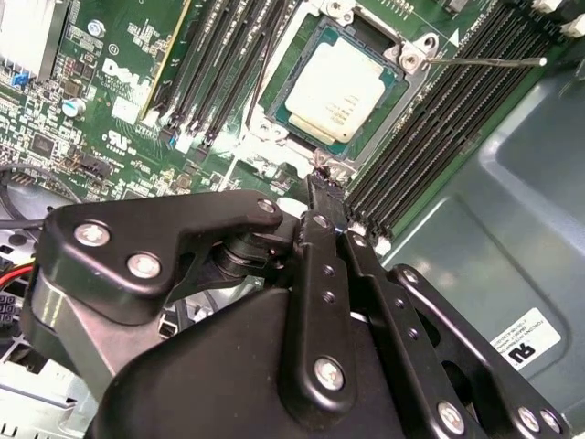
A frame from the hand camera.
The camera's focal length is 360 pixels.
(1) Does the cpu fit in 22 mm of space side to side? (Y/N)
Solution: N
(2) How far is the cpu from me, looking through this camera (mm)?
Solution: 188 mm
